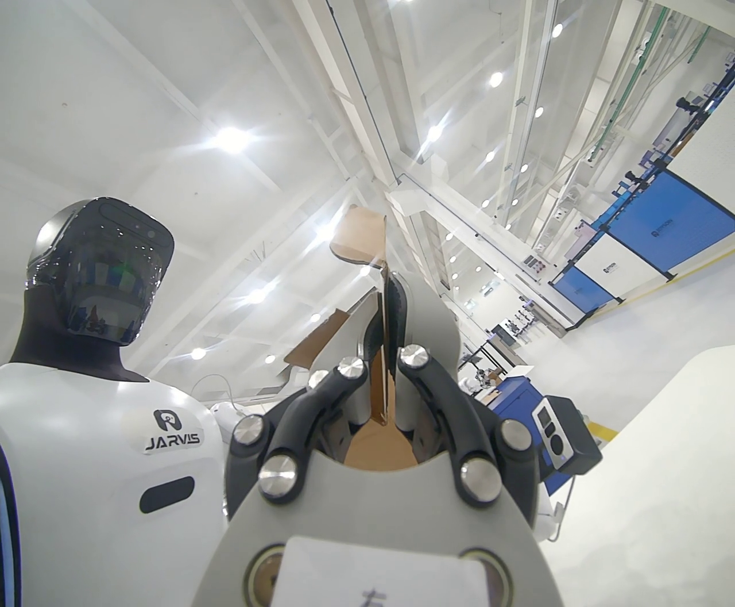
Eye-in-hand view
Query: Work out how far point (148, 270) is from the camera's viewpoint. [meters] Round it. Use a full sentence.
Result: The camera sees point (148, 270) at a depth of 0.42 m.
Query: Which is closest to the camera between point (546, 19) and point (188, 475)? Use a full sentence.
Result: For point (546, 19) versus point (188, 475), closer to the camera is point (188, 475).
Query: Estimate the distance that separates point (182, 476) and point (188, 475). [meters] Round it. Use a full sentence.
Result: The straight-line distance between point (182, 476) and point (188, 475) is 0.01 m.
